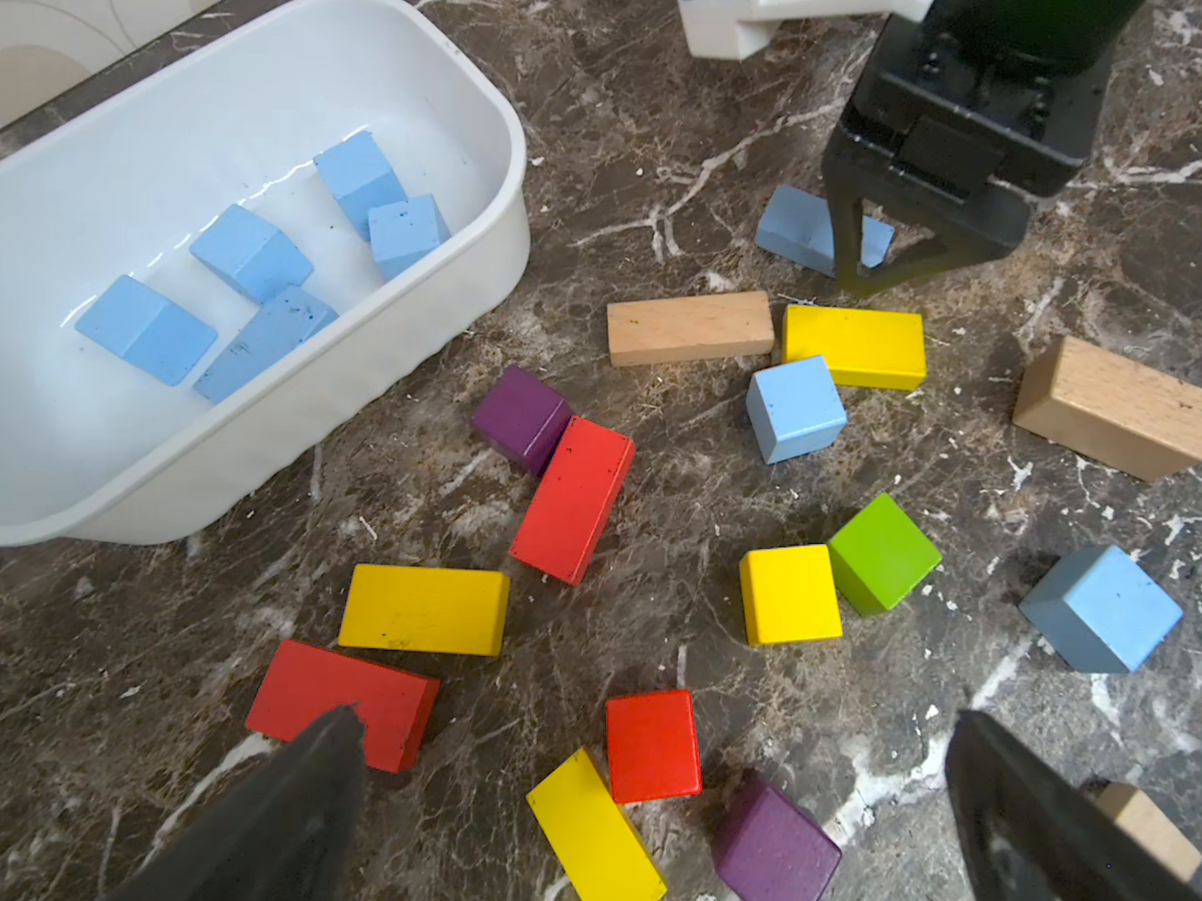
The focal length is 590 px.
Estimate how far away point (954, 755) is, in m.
0.094
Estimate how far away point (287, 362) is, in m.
0.205
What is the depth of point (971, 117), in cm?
16.5
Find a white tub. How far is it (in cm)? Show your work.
Position in the image: (333, 413)
Endpoints: (97, 106), (297, 455)
Apparent size = √((297 - 97)² + (455 - 106)²) = 402 px
Actual size ≈ 16.8 cm
Distance from the camera = focal length × actual size / apparent size = 590 × 16.8 / 402 = 24.7 cm
